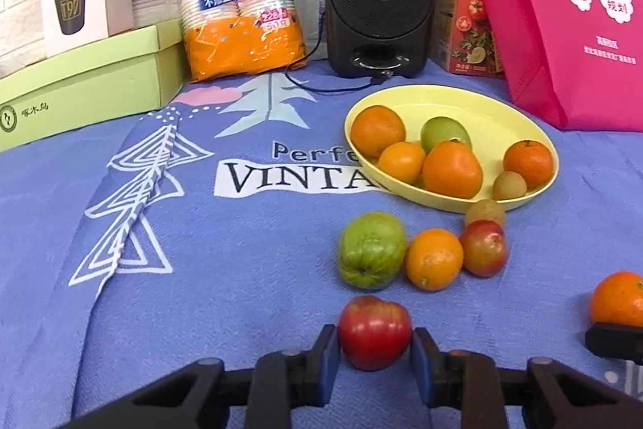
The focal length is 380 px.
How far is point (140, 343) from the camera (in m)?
0.154
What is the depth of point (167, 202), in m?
0.231
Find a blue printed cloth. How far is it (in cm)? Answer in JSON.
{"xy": [159, 240], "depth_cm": 20.6}
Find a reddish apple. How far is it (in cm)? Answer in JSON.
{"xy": [483, 248], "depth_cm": 20.2}
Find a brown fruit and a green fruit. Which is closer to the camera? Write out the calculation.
Brown fruit: pixel (485, 213), depth ≈ 22.5 cm
Green fruit: pixel (372, 250), depth ≈ 18.8 cm
Comparison: 18.8 < 22.5
Answer: green fruit
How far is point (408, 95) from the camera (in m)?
0.358
